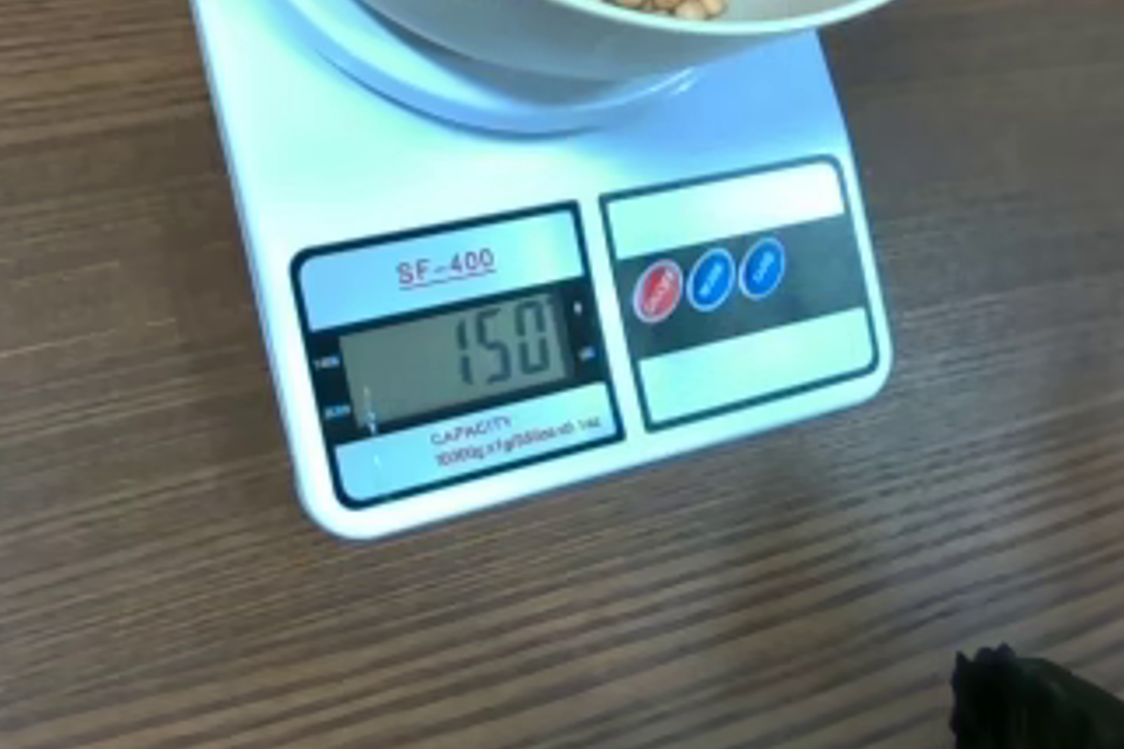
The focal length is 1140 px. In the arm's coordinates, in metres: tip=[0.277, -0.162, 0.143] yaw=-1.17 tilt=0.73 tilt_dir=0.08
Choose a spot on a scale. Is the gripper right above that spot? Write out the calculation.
Scale: pixel (758, 386)
Spot straight below the gripper: (254, 622)
Offset right in the picture ~ 0.115 m
Offset up in the picture ~ 0.054 m
Picture right, in the arm's axes = (cos(yaw), sin(yaw)) = (cos(-1.17), sin(-1.17)) = (0.390, -0.921)
Picture up, in the arm's axes = (-sin(yaw), cos(yaw)) = (0.921, 0.390)
Move = offset right * picture right + offset up * picture up = 0.115 * (0.390, -0.921) + 0.054 * (0.921, 0.390) = (0.095, -0.085) m
Goal = tip + move = (0.277, -0.162) + (0.095, -0.085) = (0.372, -0.247) m
Distance to move = sqrt(0.095**2 + (-0.085)**2) = 0.127 m
Lined up (within 0.02 m)? 0.127 >= 0.02, so no
